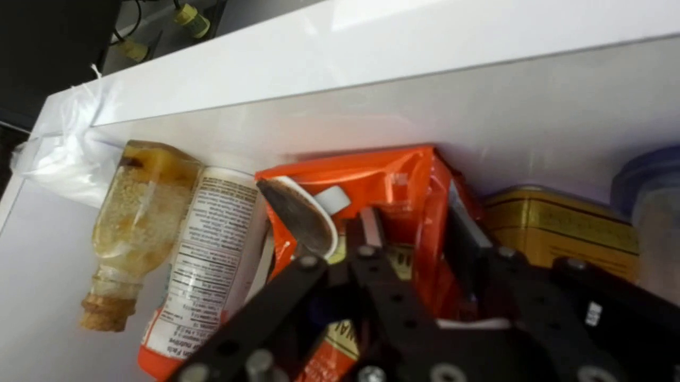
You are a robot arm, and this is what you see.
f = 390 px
In camera coordinates, the yellow tin at [562, 227] has a depth of 167 mm.
The point at [270, 246] appears at a camera distance of 284 mm.
Measured from the camera, the white labelled bottle at [212, 244] is 258 mm away.
From the camera's viewpoint, the closer of the packet at [351, 172] and the point at [175, 176] is the packet at [351, 172].
The Euclidean distance from the white labelled bottle at [212, 244] to the point at [270, 246] measures 42 mm.
